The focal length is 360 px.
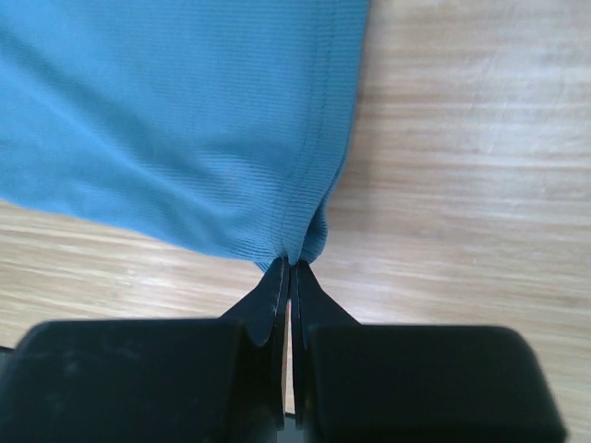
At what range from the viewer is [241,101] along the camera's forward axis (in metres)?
0.144

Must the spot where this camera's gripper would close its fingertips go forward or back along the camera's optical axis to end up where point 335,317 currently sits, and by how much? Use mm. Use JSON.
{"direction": "back", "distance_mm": 65}

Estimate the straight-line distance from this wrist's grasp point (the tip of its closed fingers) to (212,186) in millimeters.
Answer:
48

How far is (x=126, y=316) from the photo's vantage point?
24.3 centimetres

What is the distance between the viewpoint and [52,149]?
185mm

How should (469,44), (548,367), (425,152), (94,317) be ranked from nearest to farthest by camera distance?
(469,44) < (425,152) < (548,367) < (94,317)

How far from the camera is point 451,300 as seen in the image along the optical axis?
168 millimetres

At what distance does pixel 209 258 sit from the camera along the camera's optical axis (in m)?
0.196

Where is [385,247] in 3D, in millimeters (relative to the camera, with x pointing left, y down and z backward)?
(-40, 12, -163)

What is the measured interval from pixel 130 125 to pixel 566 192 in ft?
0.587

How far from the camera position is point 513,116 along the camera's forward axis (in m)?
0.124

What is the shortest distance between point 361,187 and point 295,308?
7.5cm

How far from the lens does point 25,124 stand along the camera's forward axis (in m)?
0.181

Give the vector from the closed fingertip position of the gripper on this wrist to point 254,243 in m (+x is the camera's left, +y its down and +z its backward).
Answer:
(0.016, -0.008, -0.011)

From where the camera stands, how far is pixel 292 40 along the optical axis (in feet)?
0.421

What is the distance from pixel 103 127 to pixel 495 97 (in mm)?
161

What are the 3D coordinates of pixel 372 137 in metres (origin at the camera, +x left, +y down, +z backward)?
(-0.029, -0.033, -0.140)

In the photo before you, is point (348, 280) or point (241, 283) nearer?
point (348, 280)

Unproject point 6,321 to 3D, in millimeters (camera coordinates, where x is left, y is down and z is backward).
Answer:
(236, 82, -291)

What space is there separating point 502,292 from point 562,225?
0.038 metres

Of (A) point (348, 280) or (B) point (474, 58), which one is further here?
(A) point (348, 280)

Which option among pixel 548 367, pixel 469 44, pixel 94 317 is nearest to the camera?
pixel 469 44

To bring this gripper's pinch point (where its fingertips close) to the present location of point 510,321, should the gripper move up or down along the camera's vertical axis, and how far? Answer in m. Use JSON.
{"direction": "down", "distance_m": 0.028}

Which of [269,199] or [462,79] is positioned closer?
[462,79]

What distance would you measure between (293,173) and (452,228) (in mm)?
70

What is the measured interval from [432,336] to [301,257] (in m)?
0.109

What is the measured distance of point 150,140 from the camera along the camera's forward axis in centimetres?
16.1
